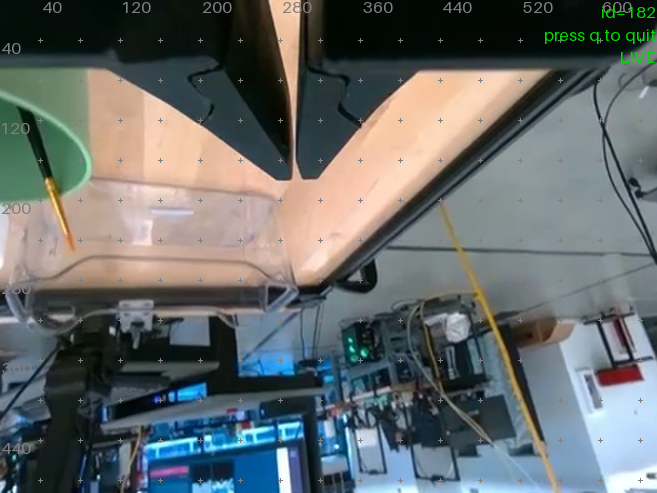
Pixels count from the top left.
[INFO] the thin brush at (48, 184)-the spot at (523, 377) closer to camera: The thin brush at (48, 184).
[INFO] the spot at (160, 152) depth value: 399 millimeters.
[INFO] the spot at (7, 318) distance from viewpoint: 659 millimeters.
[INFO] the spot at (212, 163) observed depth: 427 millimeters.
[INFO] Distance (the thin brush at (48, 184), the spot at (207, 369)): 1081 millimeters.
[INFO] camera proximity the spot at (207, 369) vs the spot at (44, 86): The spot at (44, 86).
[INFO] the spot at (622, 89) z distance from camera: 1857 millimeters.
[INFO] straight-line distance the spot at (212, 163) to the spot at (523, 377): 6925 millimeters.
